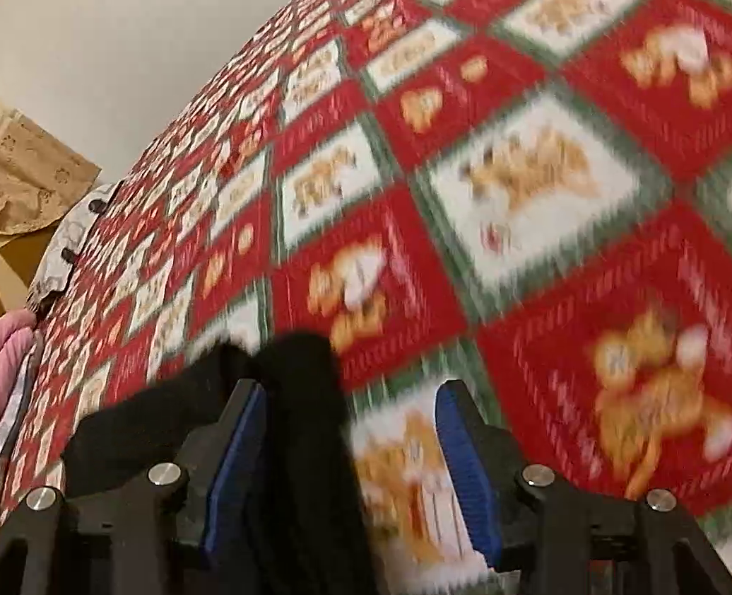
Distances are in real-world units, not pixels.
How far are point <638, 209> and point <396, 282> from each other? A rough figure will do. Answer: 106 mm
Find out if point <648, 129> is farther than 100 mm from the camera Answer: Yes
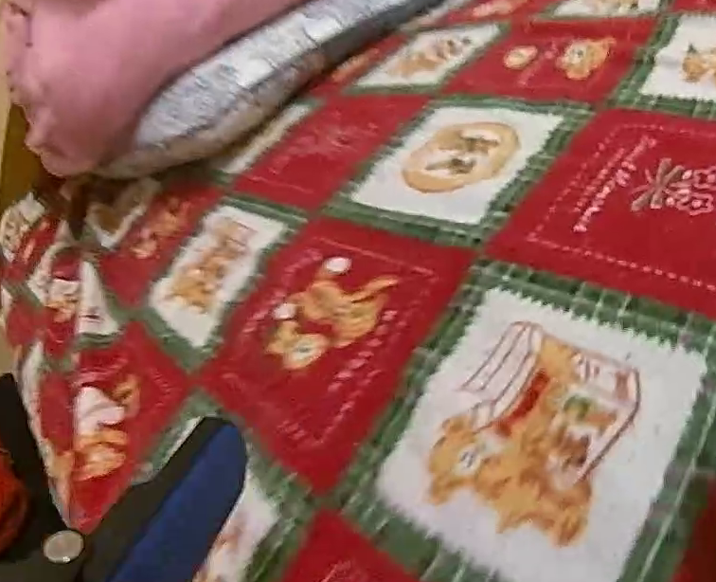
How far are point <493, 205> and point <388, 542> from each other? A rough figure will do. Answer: 126 mm
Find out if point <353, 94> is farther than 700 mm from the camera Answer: No
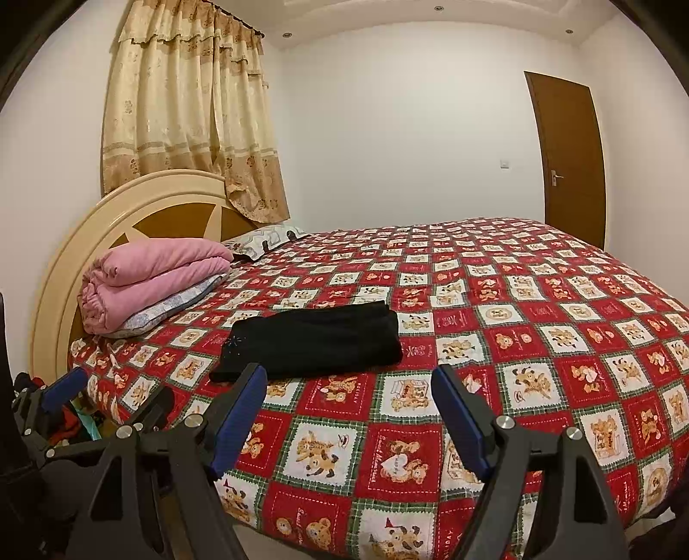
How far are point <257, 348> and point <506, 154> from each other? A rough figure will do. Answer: 2643 mm
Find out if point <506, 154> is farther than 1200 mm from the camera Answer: Yes
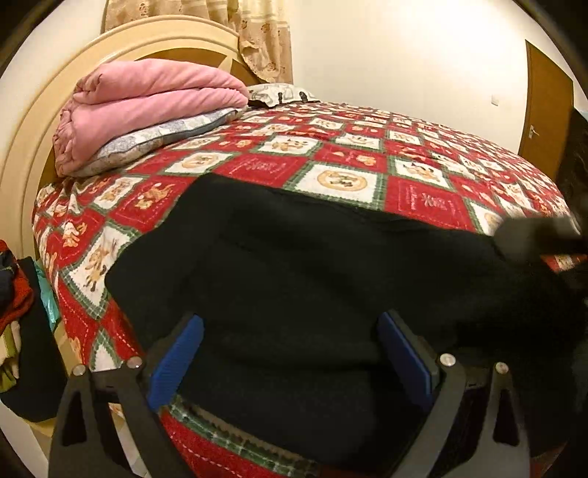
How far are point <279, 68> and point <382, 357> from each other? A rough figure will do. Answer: 1724 mm
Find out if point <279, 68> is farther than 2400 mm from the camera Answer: No
